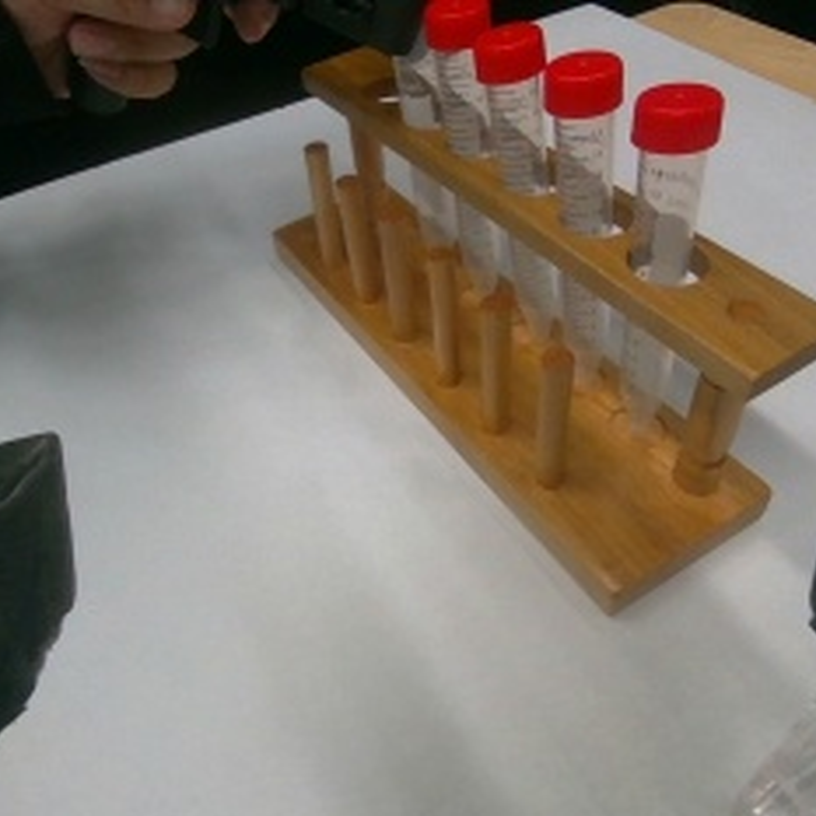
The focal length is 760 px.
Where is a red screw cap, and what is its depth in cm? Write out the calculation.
Pixel: (509, 43)
Opposite edges: (474, 52), (544, 52)
Size in pixels = 544 - 474 = 70 px
Real size: about 2.0 cm
Depth = focal length * real size / size in pixels = 760 * 2.0 / 70 = 21.7 cm
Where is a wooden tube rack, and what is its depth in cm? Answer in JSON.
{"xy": [628, 499], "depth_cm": 24.8}
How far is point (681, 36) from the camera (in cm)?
54.2
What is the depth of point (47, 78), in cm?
31.1
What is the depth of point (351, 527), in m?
0.271
